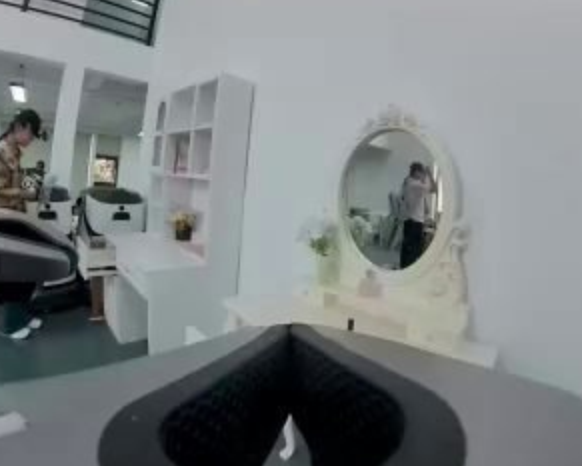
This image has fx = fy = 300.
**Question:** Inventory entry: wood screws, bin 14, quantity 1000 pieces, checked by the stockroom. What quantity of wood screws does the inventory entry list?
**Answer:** 1000 pieces

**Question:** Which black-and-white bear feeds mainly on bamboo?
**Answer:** The giant panda

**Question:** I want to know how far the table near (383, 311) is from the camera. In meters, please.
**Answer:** 1.12 m

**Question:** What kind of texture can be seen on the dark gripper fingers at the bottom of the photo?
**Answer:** A mesh-like, dimpled texture

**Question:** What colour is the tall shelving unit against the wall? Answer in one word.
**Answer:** White

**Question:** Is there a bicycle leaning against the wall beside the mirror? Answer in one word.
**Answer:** No

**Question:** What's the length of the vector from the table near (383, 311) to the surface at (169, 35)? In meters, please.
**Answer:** 3.35 m

